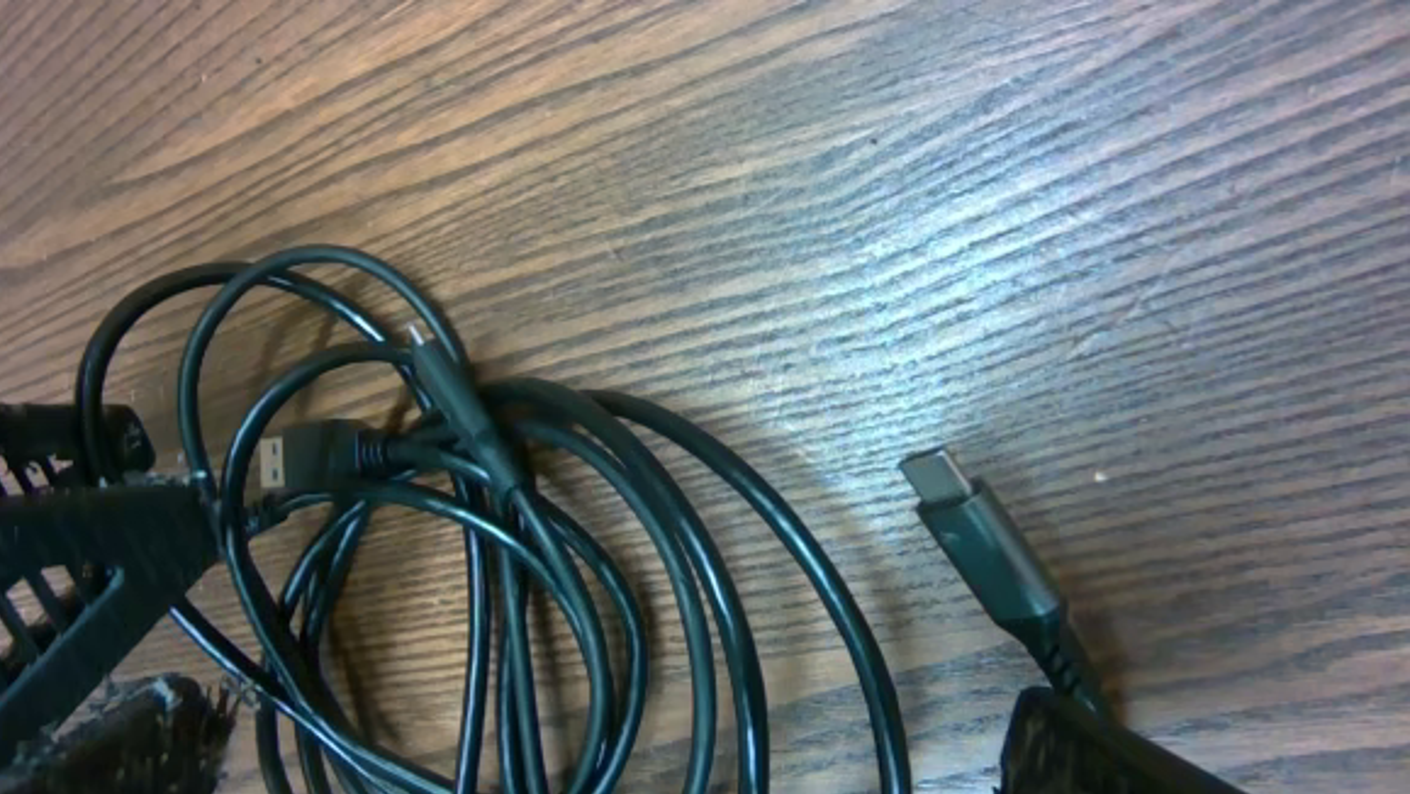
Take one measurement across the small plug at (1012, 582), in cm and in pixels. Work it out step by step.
Actual span ≈ 1.0 cm
Edge pixels: (981, 605), (1041, 563)
Span in the image = sqrt((1041 - 981)^2 + (605 - 563)^2) = 73 px
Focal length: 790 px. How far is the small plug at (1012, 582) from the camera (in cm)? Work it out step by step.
Depth = focal length * actual span / span in the image = 790 * 1.0 / 73 = 10.8 cm
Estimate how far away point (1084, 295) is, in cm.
13.1
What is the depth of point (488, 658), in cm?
16.9
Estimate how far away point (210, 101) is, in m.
0.217
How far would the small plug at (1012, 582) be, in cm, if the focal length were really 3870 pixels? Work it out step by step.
Depth = focal length * actual span / span in the image = 3870 * 1.0 / 73 = 53.0 cm
